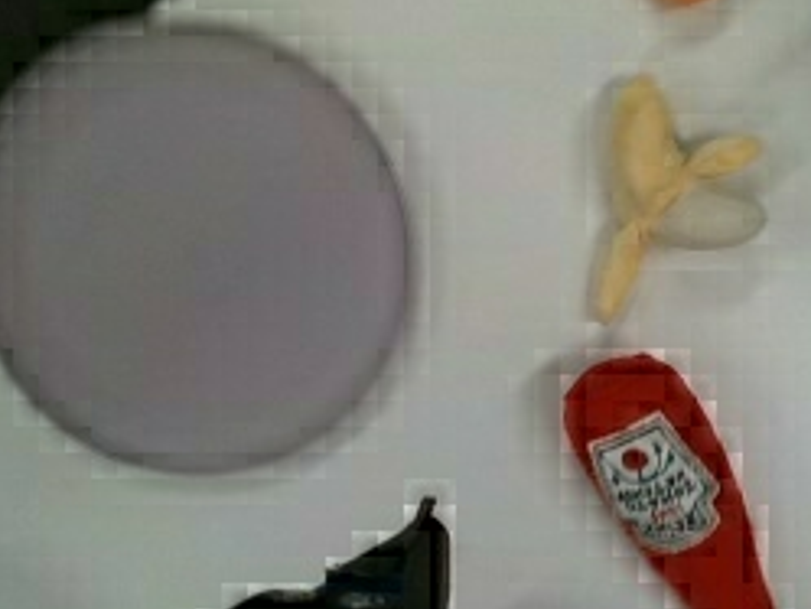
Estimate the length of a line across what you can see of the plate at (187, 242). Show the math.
Actual size ≈ 23.1 cm
Edges: (190, 27), (190, 470)
Apparent size = 470 - 27 = 443 px
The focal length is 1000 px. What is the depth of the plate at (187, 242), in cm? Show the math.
Distance from the camera = focal length * actual size / apparent size = 1000 * 23.1 / 443 = 52.1 cm
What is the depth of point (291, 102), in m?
0.520
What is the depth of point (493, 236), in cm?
54.7
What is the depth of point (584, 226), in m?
0.550
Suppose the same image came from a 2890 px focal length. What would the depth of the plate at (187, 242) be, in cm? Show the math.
Distance from the camera = focal length * actual size / apparent size = 2890 * 23.1 / 443 = 150.7 cm
